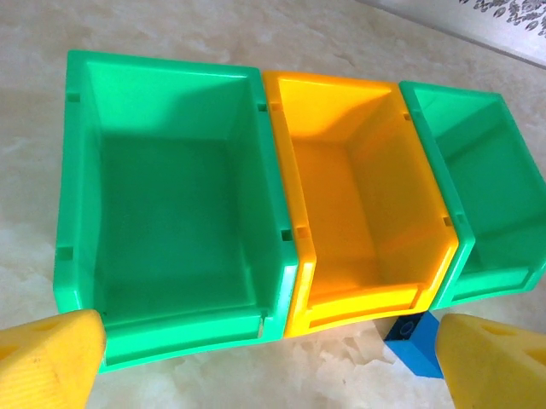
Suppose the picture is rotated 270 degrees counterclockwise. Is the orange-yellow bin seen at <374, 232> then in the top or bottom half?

bottom

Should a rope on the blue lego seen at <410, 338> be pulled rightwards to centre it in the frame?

no

